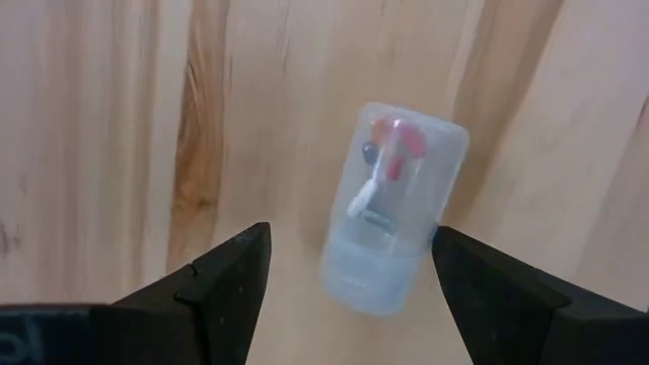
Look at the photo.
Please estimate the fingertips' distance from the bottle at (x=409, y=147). approx. 3.6 centimeters
